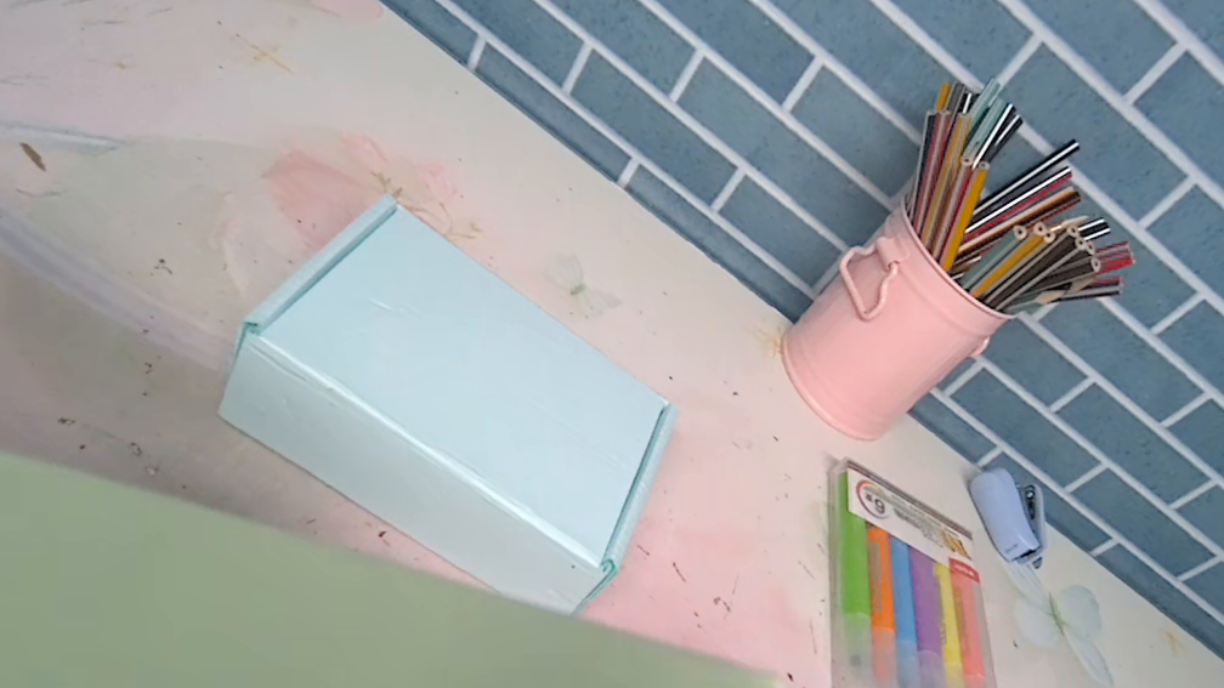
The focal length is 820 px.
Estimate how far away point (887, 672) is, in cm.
40.7
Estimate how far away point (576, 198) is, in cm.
52.0
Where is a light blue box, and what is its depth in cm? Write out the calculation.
Pixel: (411, 381)
Edges: (277, 291), (638, 517)
Size in the image = √((638 − 277)² + (517 − 291)²) = 426 px
Physical size ≈ 15.5 cm
Depth = focal length × physical size / size in the image = 820 × 15.5 / 426 = 29.8 cm
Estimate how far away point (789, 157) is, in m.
0.553
